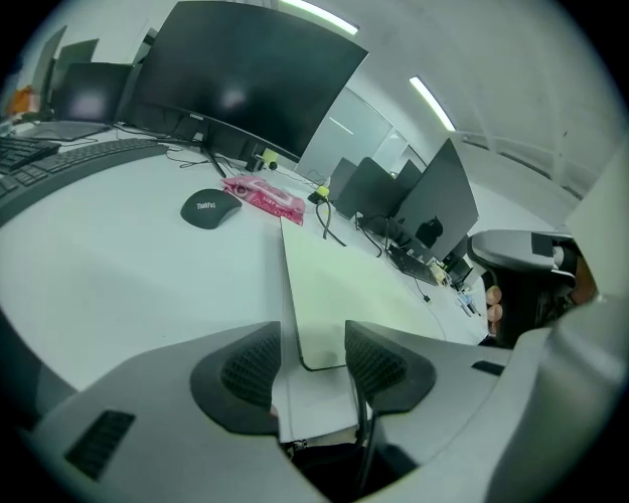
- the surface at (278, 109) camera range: 28.0 centimeters
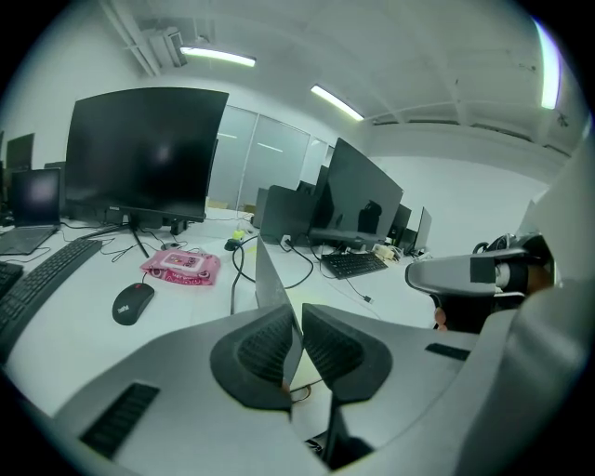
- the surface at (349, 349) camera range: 6.1 centimeters
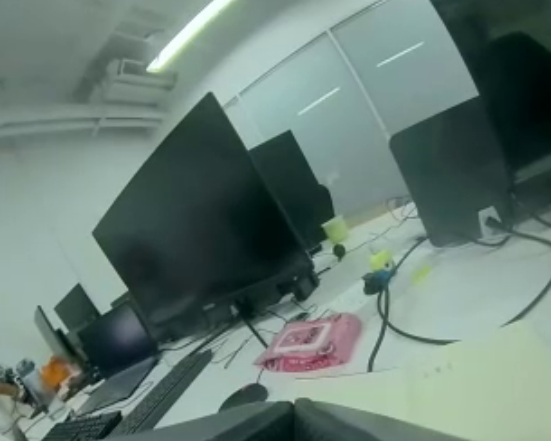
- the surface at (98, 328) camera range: 87.7 centimeters
